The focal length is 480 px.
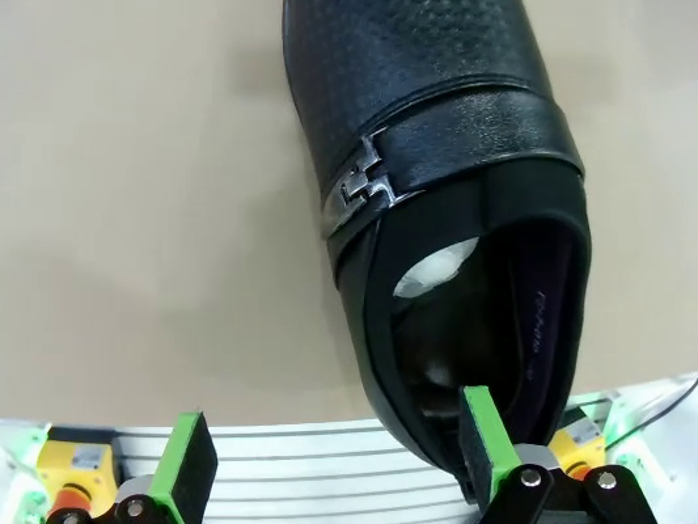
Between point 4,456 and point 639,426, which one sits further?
point 639,426

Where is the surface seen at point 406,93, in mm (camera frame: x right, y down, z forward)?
(17, -48, 128)

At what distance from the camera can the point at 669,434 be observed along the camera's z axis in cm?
43.2

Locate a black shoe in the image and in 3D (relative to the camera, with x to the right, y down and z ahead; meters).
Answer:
(430, 152), at (0.022, -0.029, 0.123)

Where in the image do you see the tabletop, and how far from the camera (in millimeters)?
(104, 218), 195 millimeters

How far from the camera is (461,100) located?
12.3cm

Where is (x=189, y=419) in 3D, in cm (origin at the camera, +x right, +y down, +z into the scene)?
(-4.6, 4.5, 12.6)

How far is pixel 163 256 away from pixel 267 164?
6.4 centimetres

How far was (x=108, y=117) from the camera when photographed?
0.591ft

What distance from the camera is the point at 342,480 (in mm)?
443

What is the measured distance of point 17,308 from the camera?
203 millimetres

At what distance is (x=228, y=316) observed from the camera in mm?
220

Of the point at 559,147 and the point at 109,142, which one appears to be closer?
the point at 559,147

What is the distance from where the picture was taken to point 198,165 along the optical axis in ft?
0.64

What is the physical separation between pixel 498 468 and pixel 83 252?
0.20m

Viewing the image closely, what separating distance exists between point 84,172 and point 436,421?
7.10 inches

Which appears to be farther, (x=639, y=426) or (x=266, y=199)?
(x=639, y=426)

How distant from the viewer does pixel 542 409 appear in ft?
0.51

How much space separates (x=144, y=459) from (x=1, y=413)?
209 millimetres
